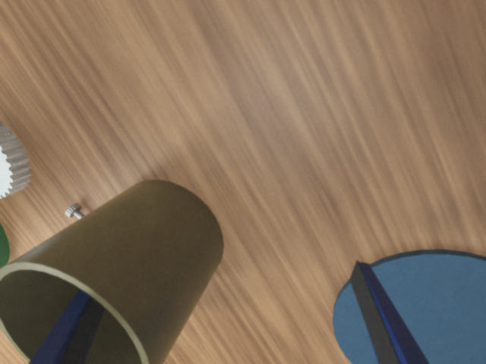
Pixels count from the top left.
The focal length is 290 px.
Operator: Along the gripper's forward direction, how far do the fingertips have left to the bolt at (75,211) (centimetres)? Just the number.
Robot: 6.4
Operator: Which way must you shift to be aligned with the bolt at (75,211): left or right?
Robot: left
